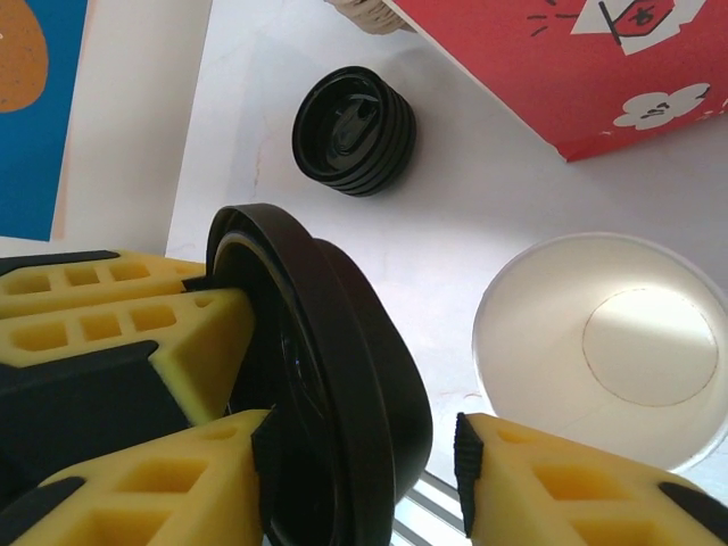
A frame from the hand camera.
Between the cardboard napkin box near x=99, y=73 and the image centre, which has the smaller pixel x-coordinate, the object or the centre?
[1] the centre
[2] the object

[2]

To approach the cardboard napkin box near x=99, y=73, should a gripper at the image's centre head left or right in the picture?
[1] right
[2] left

[2]

